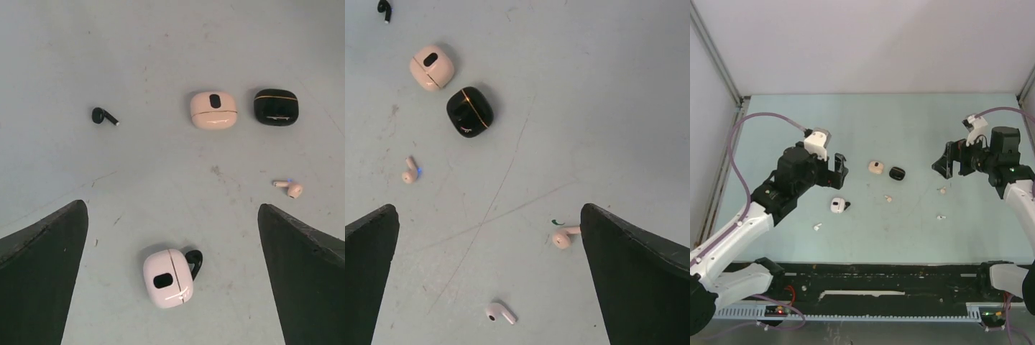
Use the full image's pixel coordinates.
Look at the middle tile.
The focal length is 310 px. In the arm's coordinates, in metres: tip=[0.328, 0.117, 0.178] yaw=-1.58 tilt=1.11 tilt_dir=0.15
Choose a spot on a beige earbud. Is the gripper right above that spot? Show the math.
Beige earbud: pixel (409, 172)
Going straight down, the gripper lands at: (542, 222)
Error right in the image: about -0.147 m
Error up in the image: about 0.060 m
Image right, in the arm's axes = (cos(yaw), sin(yaw)) = (cos(-1.58), sin(-1.58)) = (-0.009, -1.000)
Image up, in the arm's axes = (-sin(yaw), cos(yaw)) = (1.000, -0.009)
Move = error right * image right + error up * image up = -0.147 * (-0.009, -1.000) + 0.060 * (1.000, -0.009) = (0.061, 0.146) m
Goal = tip + move = (0.328, 0.117) + (0.061, 0.146) = (0.389, 0.263) m
Distance to move = sqrt(0.061^2 + 0.146^2) = 0.158 m
Lined up (within 0.02 m)? 0.158 >= 0.02, so no
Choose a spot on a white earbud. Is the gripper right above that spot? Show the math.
White earbud: pixel (500, 312)
Going straight down, the gripper lands at: (542, 222)
Error right in the image: about -0.047 m
Error up in the image: about -0.087 m
Image right, in the arm's axes = (cos(yaw), sin(yaw)) = (cos(-1.58), sin(-1.58)) = (-0.009, -1.000)
Image up, in the arm's axes = (-sin(yaw), cos(yaw)) = (1.000, -0.009)
Move = error right * image right + error up * image up = -0.047 * (-0.009, -1.000) + (-0.087) * (1.000, -0.009) = (-0.087, 0.048) m
Goal = tip + move = (0.328, 0.117) + (-0.087, 0.048) = (0.241, 0.165) m
Distance to move = sqrt((-0.087)^2 + 0.048^2) = 0.099 m
Lined up (within 0.02 m)? 0.099 >= 0.02, so no
